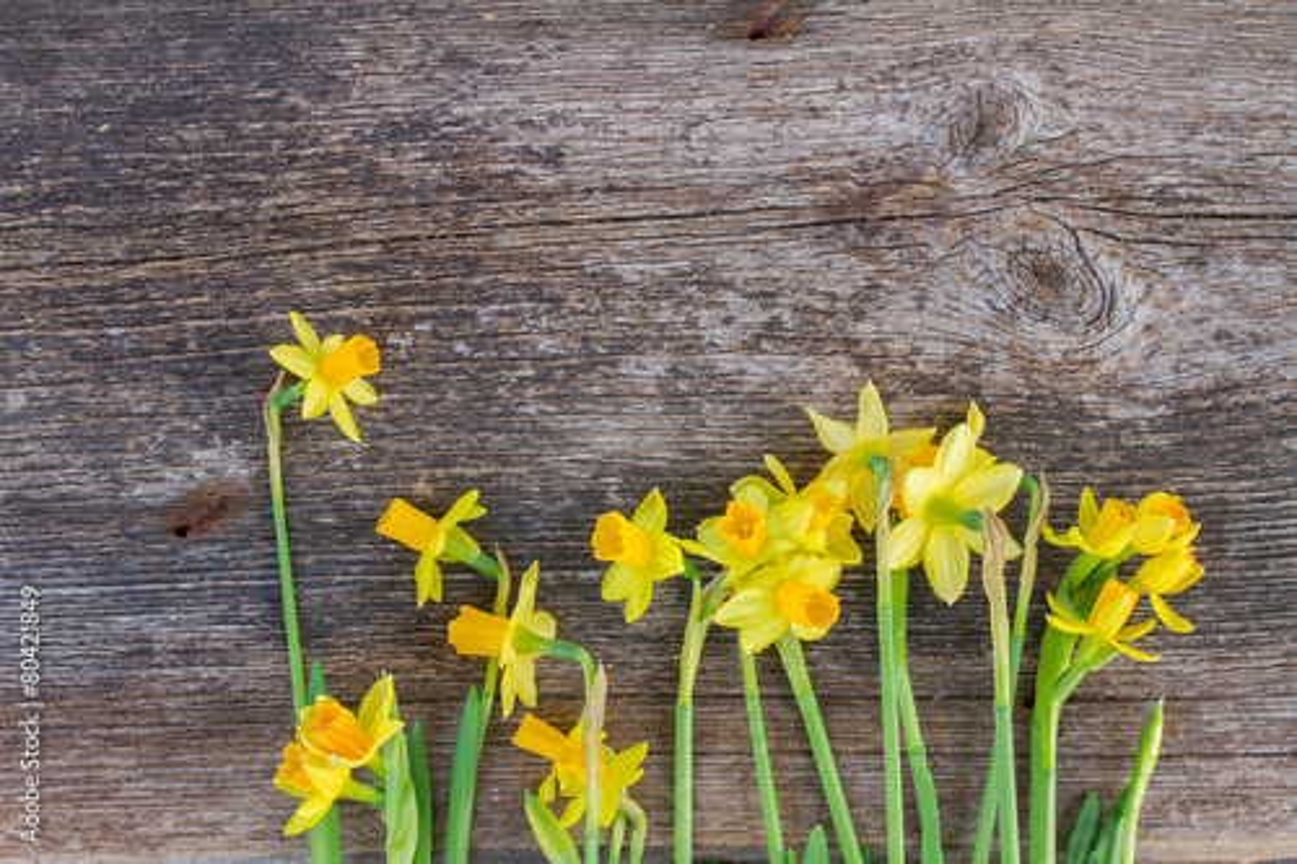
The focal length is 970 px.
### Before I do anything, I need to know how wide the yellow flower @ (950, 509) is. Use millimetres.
54 millimetres

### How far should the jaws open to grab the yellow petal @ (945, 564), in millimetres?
13 millimetres

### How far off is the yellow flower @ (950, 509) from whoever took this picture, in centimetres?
28.8 centimetres

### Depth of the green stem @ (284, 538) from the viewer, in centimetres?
32.9 centimetres

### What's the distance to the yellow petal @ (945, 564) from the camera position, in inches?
11.6 inches

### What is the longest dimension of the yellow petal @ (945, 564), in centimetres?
2.3 centimetres

